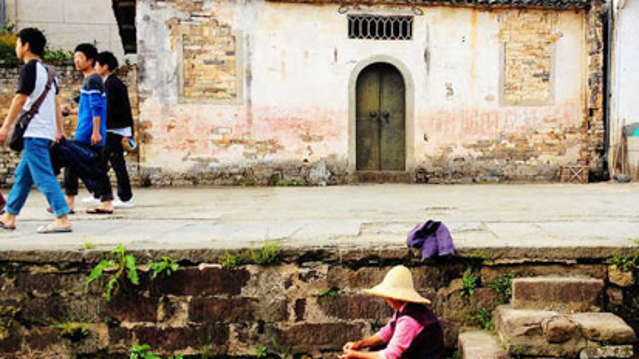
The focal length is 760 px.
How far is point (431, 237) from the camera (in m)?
4.727
